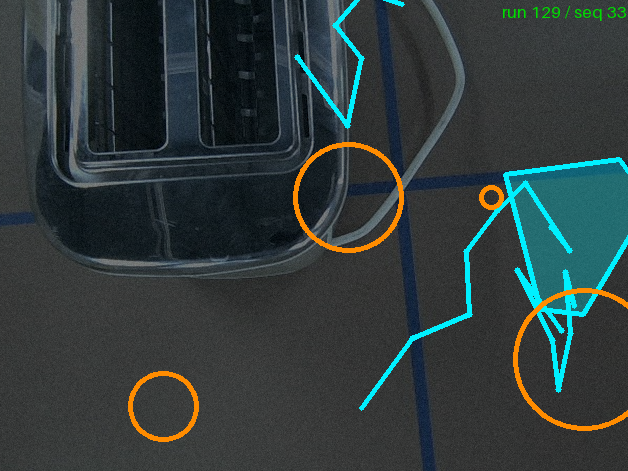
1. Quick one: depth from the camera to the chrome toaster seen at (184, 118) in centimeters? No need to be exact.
23 cm
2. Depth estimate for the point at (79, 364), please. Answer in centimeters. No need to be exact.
40 cm
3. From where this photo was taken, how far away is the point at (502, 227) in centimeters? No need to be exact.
40 cm
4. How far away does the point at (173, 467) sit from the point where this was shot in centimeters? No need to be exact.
39 cm
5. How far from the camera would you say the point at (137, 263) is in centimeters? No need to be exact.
22 cm
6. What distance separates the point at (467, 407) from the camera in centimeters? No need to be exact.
39 cm
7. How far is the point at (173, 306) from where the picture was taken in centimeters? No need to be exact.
40 cm
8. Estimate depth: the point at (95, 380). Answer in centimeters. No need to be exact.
40 cm
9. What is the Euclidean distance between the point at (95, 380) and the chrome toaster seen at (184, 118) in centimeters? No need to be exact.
27 cm
